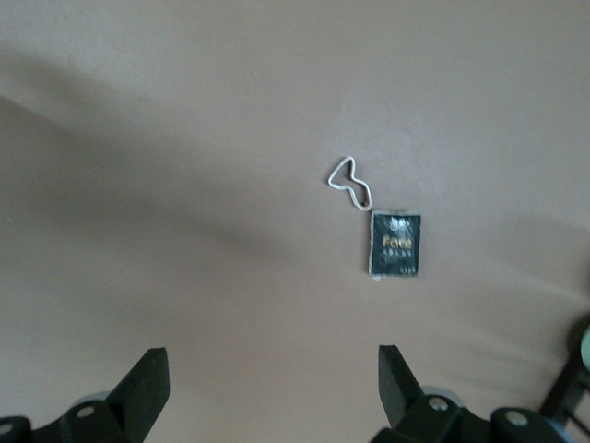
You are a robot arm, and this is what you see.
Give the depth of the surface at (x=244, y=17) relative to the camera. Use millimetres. 387
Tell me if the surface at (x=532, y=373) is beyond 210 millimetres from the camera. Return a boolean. True
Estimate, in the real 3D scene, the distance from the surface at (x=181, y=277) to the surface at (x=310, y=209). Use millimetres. 178
